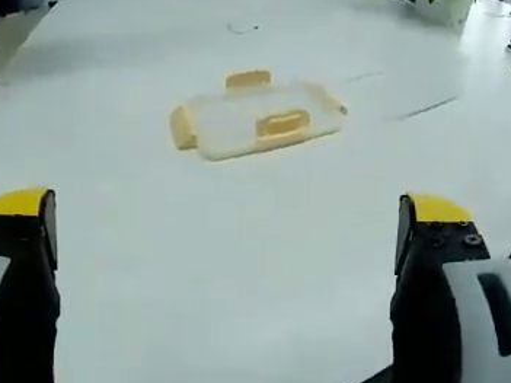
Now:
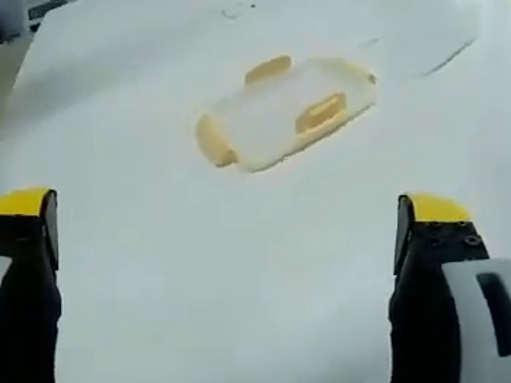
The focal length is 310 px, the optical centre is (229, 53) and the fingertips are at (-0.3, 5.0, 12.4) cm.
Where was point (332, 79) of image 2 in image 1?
[306, 101]
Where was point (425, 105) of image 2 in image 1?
[389, 143]
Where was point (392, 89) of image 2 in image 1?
[362, 123]
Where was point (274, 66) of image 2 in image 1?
[254, 77]
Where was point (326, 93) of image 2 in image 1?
[291, 108]
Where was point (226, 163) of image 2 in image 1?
[187, 147]
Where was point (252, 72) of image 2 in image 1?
[233, 77]
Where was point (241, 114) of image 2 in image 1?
[212, 111]
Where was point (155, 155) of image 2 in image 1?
[128, 129]
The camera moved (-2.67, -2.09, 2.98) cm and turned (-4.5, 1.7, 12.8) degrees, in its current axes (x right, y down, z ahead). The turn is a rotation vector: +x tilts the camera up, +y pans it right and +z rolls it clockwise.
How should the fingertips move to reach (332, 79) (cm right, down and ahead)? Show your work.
Match in image 1: (306, 101)
Lens distortion: small
With the camera's turn undone = (306, 101) rotated by (4.5, -1.7, -12.8) degrees = (302, 59)
Disparity in x = 302 − 332 = -30 px
Pixels from centre = 302 − 229 = 73 px
Depth = (focal length × move right − pixels from centre × move ahead) / disparity = (310 × (-2.67) − 73 × 2.98) / (-30) = (-827.7 − 217.54) / (-30) = -1045.24 / (-30) = 34.8 cm
Right of the camera ≈ 12.1 cm
Down from the camera ≈ 3.1 cm
Offset = (right, down, depth) − fingertips = (12.1, 3.1, 34.8) − (-0.3, 5.0, 12.4) = (12.4, -1.9, 22.4) cm
Would closing now pinch that exact spot? no
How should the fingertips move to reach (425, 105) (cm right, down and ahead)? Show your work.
Match in image 1: (389, 143)
Lens distortion: too large to triangulate
Depth ≈ 27.9 cm
Right of the camera ≈ 21.1 cm
Down from the camera ≈ 5.6 cm
Offset = (right, down, depth) − fingertips = (21.1, 5.6, 27.9) − (-0.3, 5.0, 12.4) = (21.4, 0.6, 15.5) cm
Would closing now pinch that exact spot? no
